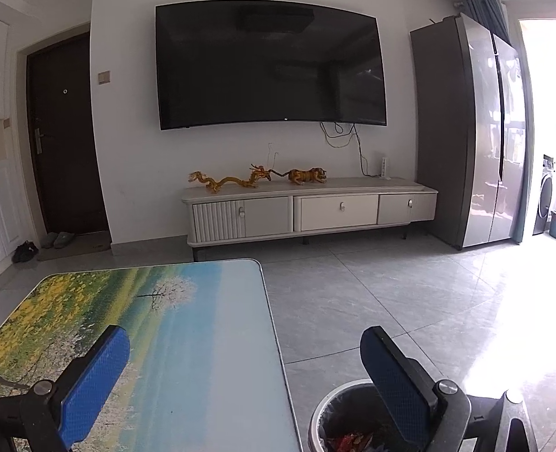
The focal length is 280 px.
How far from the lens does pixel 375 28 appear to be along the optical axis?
5.313ft

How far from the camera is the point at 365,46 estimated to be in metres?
1.656

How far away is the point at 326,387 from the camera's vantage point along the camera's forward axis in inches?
30.84

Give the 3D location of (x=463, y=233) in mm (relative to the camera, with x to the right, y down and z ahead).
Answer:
(1367, 20, 1704)

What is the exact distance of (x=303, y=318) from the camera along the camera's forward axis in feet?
3.724

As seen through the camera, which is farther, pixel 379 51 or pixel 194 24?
pixel 379 51

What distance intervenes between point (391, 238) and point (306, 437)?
1645 mm

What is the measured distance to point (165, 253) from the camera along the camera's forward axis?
175.2 cm

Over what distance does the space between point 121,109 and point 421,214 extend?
2.234 meters

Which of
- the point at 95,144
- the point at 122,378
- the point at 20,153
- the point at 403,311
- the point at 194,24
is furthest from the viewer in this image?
the point at 20,153

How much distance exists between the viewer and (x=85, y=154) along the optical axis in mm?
1982

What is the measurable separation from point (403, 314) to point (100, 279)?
1196 millimetres

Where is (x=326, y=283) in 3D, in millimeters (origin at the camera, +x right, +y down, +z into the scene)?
(253, 293, 1408)

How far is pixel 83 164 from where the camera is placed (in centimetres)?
200.1

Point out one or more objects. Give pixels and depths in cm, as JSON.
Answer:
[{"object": "floor", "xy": [385, 296], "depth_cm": 128.3}, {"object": "cabinet", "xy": [308, 210], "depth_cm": 169.0}, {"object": "table", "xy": [204, 341], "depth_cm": 37.7}, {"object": "refrigerator", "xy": [470, 133], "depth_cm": 150.2}, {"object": "door", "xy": [62, 138], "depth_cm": 188.0}, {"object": "bin", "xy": [328, 402], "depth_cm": 47.1}]

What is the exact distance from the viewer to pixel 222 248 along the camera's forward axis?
1.816 meters

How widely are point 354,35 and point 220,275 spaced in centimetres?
194.9

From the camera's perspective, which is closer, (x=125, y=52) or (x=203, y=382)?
(x=203, y=382)
